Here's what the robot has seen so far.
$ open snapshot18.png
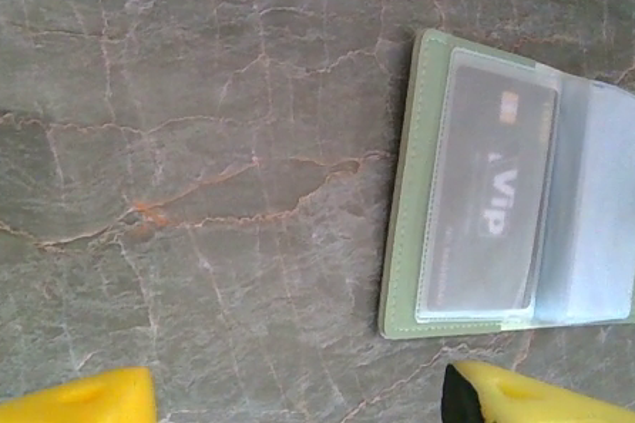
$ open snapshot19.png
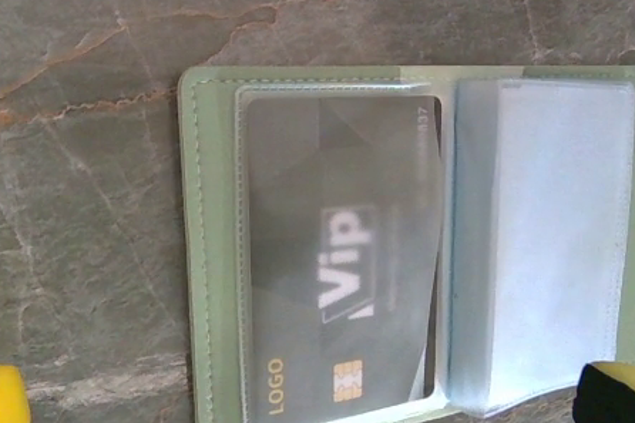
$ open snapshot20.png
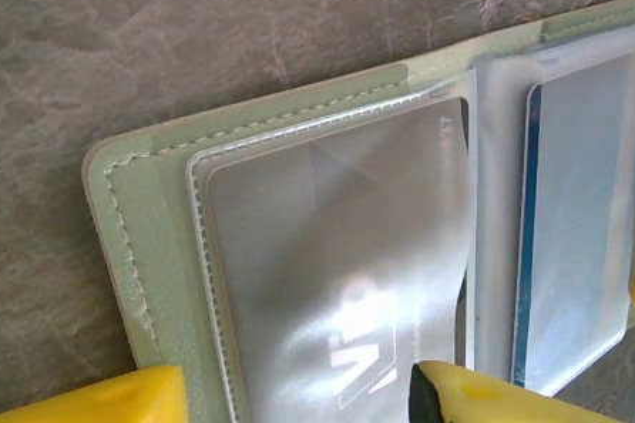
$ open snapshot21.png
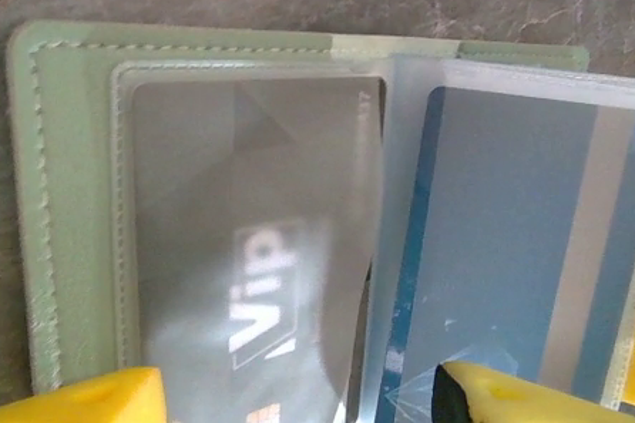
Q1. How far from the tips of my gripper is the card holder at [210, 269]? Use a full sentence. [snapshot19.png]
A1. The distance from the fingertips to the card holder at [210, 269] is 5 cm.

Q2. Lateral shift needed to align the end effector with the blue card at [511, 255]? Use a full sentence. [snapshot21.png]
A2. The side offset from the fingertips to the blue card at [511, 255] works out to 5 cm right.

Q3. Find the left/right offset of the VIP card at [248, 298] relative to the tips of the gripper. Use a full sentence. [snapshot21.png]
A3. The left-right offset of the VIP card at [248, 298] with respect to the end effector is 1 cm left.

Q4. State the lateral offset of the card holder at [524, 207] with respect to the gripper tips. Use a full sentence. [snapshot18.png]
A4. To be in line with the card holder at [524, 207], the fingertips should slide 8 cm right.

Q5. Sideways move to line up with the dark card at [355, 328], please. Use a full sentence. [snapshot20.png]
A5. Lining my fingers up with the dark card at [355, 328] takes a sideways move of 1 cm right.

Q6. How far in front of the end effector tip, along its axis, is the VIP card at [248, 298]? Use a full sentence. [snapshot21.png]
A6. For the fingertips to be even with the VIP card at [248, 298], the arm must advance 2 cm.

